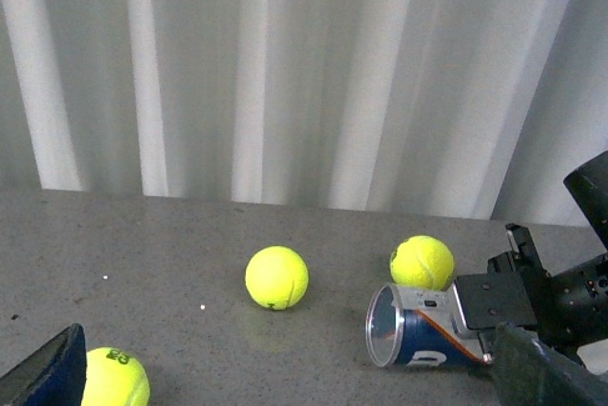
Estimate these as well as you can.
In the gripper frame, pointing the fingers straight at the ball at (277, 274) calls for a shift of 0.031 m to the right and 0.212 m down.
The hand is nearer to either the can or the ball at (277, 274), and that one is the can.
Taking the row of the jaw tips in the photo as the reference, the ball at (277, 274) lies above it.
